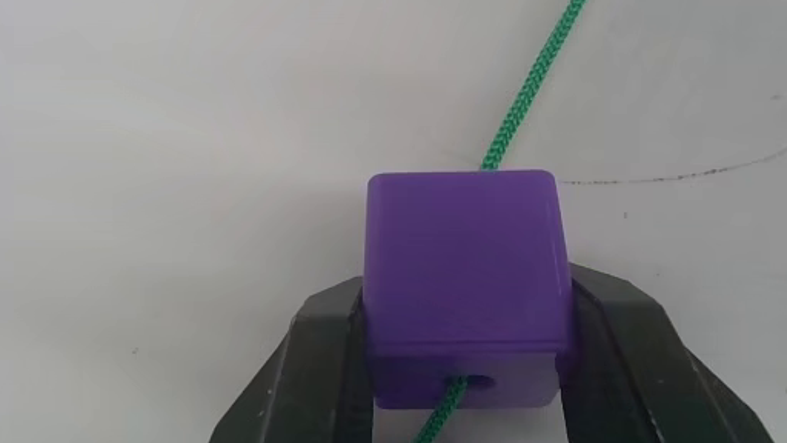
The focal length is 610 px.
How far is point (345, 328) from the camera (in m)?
0.07
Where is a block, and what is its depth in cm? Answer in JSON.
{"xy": [466, 276], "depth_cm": 8.3}
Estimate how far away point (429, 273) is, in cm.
8.4
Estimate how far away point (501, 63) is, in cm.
11.8
